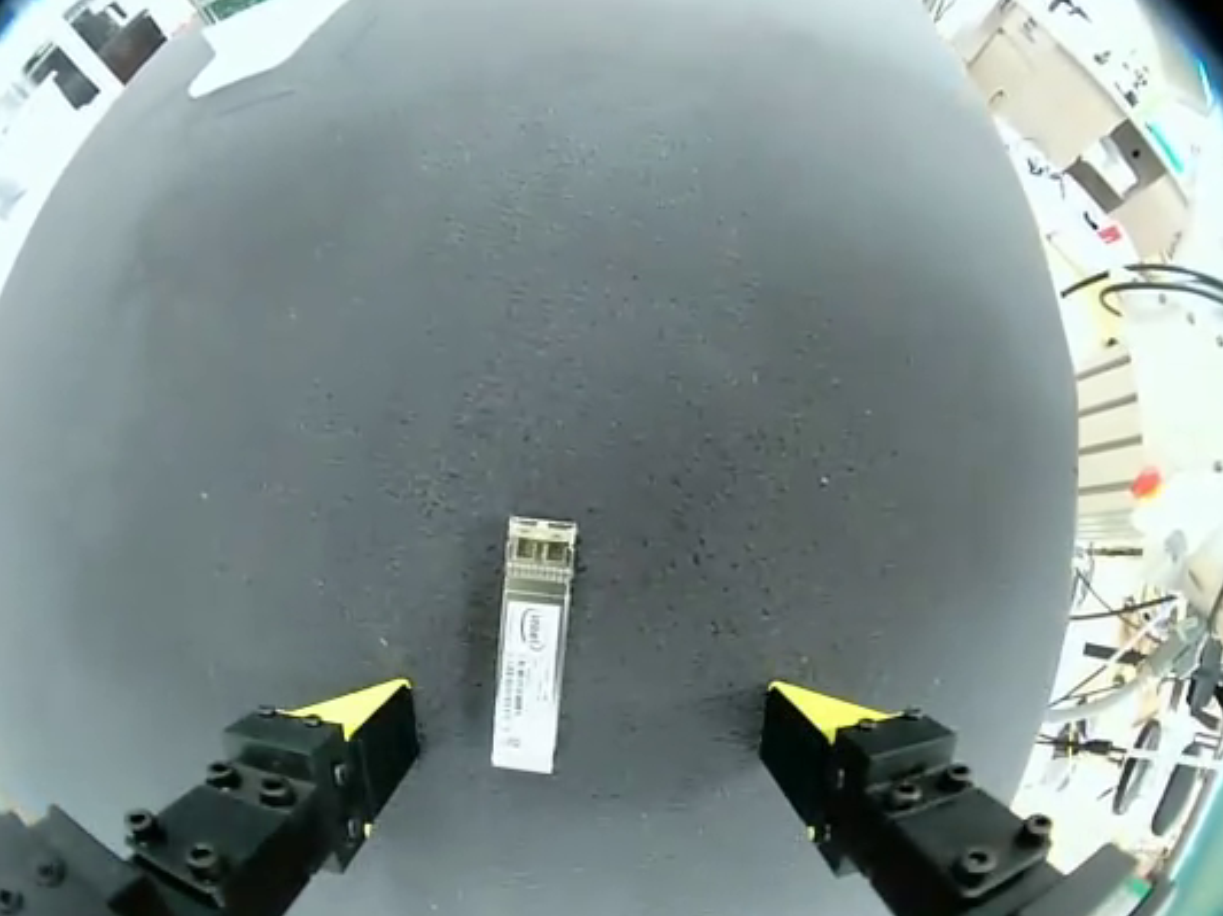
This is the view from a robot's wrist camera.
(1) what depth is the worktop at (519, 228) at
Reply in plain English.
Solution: The depth of the worktop at (519, 228) is 10.9 cm.
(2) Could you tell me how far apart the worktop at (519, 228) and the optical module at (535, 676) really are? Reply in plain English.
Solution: The 3D distance between the worktop at (519, 228) and the optical module at (535, 676) comes to 10.8 cm.
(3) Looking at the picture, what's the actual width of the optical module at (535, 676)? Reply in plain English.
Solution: The span of the optical module at (535, 676) from edge to edge is 1.4 cm.
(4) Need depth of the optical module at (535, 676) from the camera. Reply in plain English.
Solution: The optical module at (535, 676) is at a depth of 9.5 cm.
